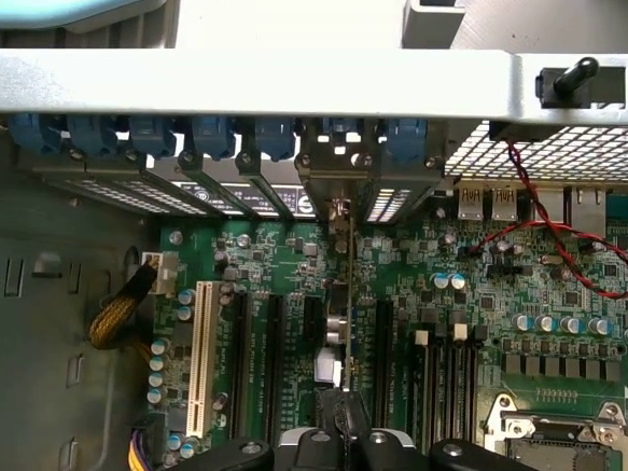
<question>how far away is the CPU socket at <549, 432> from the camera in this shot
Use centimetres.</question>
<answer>I'd estimate 22.8 centimeters.</answer>
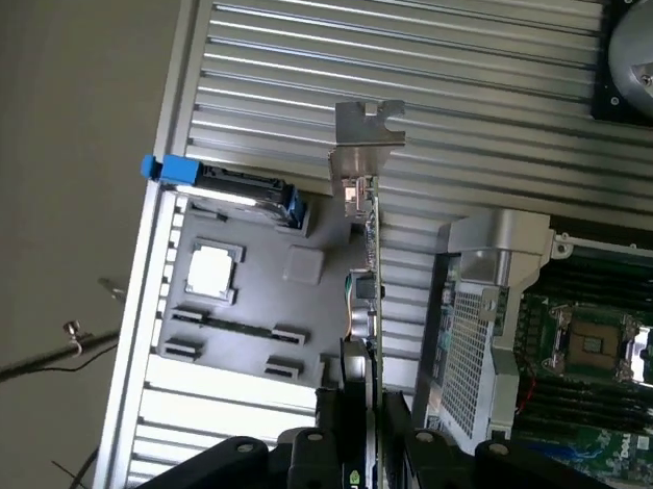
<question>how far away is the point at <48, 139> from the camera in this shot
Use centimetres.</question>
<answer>I'd estimate 135.4 centimeters.</answer>
